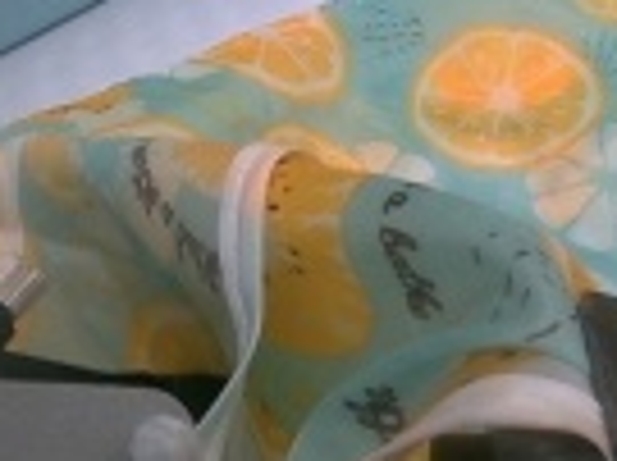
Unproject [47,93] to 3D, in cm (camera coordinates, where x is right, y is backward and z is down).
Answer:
(-7.4, -31.4, -3.9)

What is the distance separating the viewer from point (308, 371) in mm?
152

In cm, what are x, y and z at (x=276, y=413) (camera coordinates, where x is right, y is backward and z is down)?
(-0.5, -15.8, 2.9)

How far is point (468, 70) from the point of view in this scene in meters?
0.282

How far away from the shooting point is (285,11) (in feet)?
1.050

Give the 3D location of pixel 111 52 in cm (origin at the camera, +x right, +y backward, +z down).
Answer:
(-5.7, -32.1, -5.3)

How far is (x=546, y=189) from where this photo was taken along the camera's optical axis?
25.2 centimetres

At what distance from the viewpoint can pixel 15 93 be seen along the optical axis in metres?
0.316

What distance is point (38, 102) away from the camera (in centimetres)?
31.2

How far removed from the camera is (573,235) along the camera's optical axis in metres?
0.240

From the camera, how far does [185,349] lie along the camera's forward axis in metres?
0.180

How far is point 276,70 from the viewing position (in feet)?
0.928
